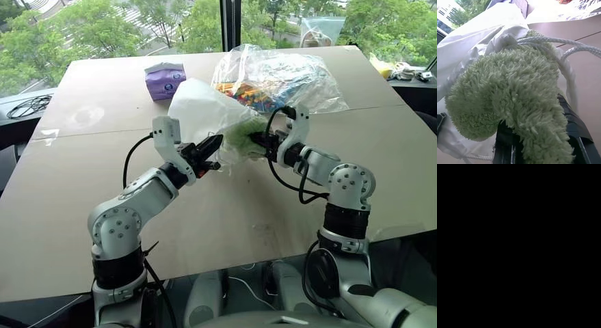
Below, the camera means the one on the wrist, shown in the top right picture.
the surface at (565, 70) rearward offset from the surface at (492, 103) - 3.1cm
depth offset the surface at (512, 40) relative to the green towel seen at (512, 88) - 2.0cm
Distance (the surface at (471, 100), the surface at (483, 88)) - 1.2cm
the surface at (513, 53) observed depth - 6.8cm
